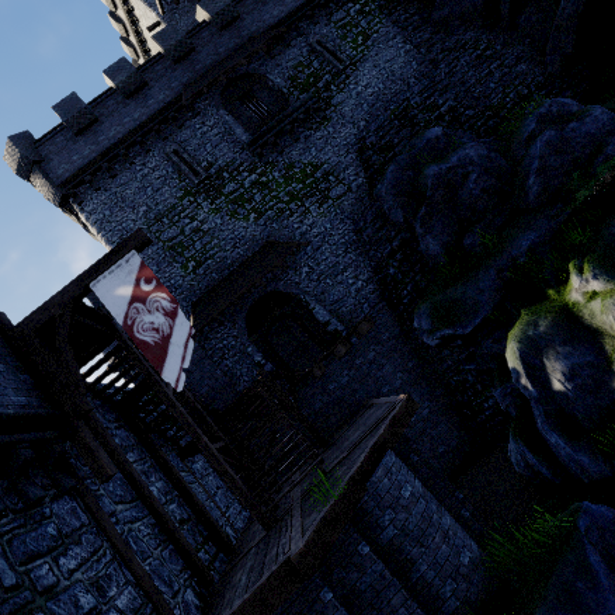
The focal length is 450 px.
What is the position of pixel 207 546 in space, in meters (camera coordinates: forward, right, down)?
(11.29, -2.50, 5.84)

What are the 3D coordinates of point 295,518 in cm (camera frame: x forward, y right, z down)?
(941, -27, 425)

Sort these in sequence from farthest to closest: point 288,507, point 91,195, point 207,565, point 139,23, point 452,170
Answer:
point 139,23, point 91,195, point 452,170, point 288,507, point 207,565

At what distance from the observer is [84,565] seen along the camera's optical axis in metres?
6.74

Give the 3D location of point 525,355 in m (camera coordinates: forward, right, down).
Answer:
(11.76, 5.44, 1.18)

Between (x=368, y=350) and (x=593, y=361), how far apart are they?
29.0ft

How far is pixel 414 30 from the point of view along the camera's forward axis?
22437 mm

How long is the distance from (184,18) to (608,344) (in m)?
31.6

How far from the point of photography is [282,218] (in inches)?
792

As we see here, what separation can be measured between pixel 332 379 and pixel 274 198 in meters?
8.50

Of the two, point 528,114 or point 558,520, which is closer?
point 558,520

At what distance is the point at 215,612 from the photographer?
8.10 m

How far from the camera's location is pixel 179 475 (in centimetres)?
1230

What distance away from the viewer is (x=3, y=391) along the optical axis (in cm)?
709

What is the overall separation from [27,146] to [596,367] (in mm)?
23553

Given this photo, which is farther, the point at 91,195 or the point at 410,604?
the point at 91,195

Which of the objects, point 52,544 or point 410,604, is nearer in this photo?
point 52,544

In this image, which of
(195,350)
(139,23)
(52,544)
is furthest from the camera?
(139,23)

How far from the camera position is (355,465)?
9214 millimetres

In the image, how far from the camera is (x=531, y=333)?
39.1 feet

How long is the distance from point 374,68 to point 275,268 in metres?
11.6

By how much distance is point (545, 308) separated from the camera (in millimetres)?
12338

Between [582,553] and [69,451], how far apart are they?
29.2 feet
